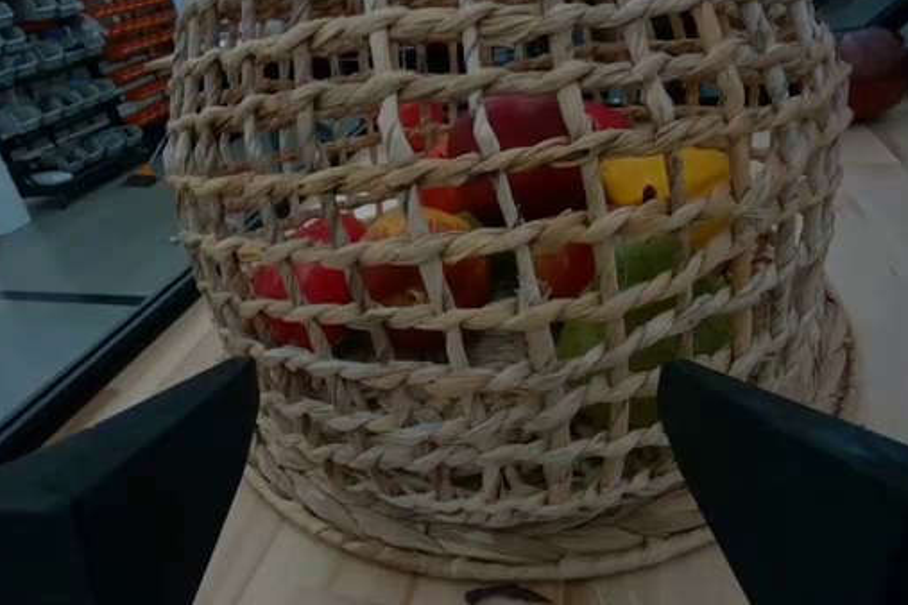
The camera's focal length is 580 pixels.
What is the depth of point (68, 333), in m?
2.53
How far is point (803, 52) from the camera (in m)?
0.19
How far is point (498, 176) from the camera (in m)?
0.17
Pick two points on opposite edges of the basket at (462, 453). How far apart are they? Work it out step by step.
Physical span: about 24.9 cm
Edge pixels: (196, 271), (822, 271)
Span in the image = 822 - 196 = 626 px
